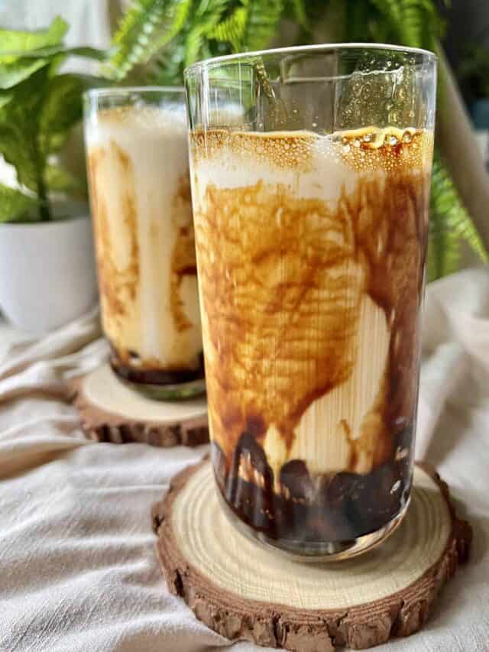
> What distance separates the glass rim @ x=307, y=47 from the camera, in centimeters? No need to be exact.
About 25cm.
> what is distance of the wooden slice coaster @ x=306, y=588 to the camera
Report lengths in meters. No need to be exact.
About 0.29m.
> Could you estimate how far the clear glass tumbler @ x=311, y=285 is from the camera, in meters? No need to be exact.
About 0.27m.
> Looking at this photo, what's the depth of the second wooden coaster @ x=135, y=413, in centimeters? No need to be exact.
About 41cm.
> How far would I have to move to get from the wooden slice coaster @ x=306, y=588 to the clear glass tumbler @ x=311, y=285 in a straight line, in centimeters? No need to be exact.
About 10cm.
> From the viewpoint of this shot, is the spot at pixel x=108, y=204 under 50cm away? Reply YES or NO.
YES.
